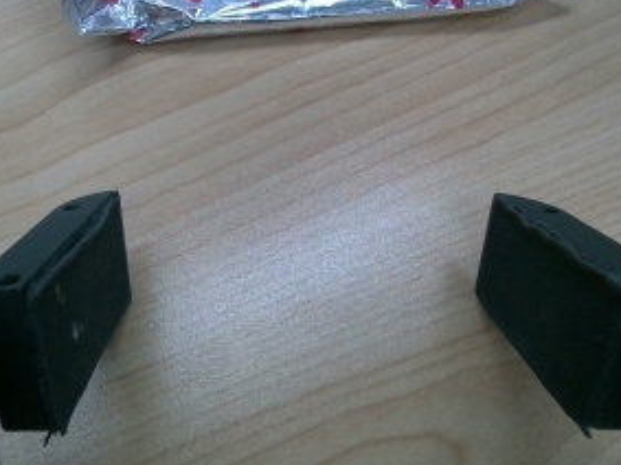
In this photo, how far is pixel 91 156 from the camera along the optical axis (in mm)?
114

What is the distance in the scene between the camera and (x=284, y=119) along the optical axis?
12.4cm

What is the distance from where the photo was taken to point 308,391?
3.83 inches

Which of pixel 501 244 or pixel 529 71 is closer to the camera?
pixel 501 244

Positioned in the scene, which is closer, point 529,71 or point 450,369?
point 450,369

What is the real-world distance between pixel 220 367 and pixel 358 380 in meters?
0.029

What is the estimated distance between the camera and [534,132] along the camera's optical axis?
13.0 cm

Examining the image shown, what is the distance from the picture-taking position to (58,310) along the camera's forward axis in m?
0.067

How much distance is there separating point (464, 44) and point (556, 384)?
103 millimetres

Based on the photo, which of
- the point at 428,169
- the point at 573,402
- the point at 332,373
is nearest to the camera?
the point at 573,402

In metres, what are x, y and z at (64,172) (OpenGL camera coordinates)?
(-0.060, 0.015, -0.112)

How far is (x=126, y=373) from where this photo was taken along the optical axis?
0.095 m

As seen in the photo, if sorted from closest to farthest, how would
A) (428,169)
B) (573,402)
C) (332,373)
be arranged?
(573,402) → (332,373) → (428,169)

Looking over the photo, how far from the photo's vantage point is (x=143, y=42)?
12.8 centimetres

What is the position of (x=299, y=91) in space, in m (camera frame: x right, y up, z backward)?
(-0.003, 0.038, -0.129)

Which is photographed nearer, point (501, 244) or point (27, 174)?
point (501, 244)

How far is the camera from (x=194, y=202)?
0.368ft

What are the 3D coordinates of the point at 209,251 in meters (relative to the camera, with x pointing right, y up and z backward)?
(-0.023, -0.004, -0.108)

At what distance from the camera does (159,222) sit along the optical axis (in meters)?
0.109

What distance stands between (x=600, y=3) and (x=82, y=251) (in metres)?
0.166

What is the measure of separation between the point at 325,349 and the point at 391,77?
0.253 feet

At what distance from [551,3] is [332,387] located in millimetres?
135

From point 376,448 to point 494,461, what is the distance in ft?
0.076
